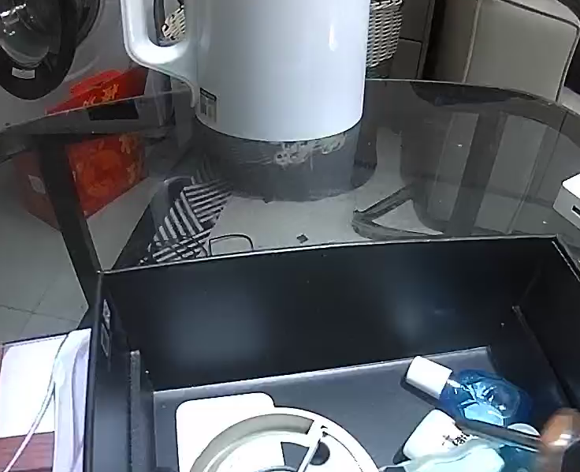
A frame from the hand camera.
So how far away from us is the black box at (332, 303) in this picture?
Answer: 17.7 cm
need distance the black box at (332, 303) to the big white kettle at (276, 11)
Answer: 23.4 cm
What's the depth to the big white kettle at (276, 11)?
Answer: 31.8 cm
How far away from the viewer does the surface at (540, 332) sit?
Answer: 18.4 cm
Please compare the surface at (266, 132) and the surface at (480, 109) and say which is nearer to the camera.
Answer: the surface at (266, 132)
